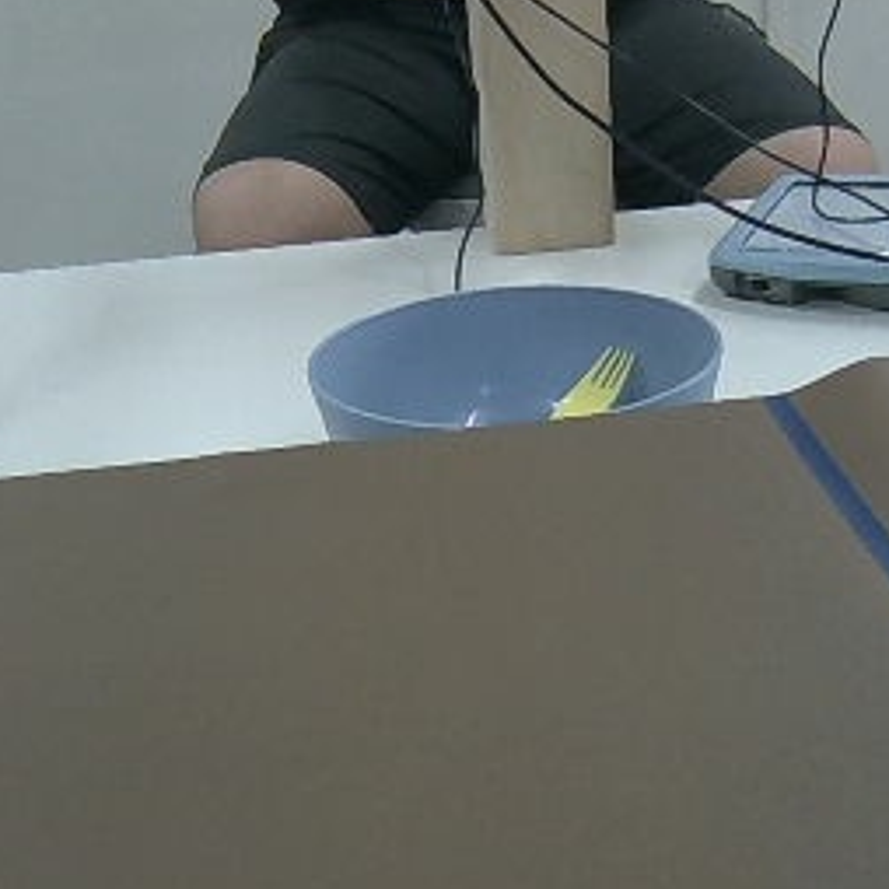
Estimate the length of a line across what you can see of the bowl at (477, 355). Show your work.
Physical size ≈ 19.7 cm
Opposite edges: (309, 376), (720, 333)
Size in pixels = sqrt((720 - 309)^2 + (376 - 333)^2) = 413 px
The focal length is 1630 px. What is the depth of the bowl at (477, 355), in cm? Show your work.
Depth = focal length * physical size / size in pixels = 1630 * 19.7 / 413 = 77.8 cm
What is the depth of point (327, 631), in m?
0.53
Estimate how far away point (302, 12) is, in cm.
158.0
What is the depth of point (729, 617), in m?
0.52
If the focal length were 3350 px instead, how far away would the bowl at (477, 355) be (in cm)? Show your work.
Depth = focal length * physical size / size in pixels = 3350 * 19.7 / 413 = 159.8 cm
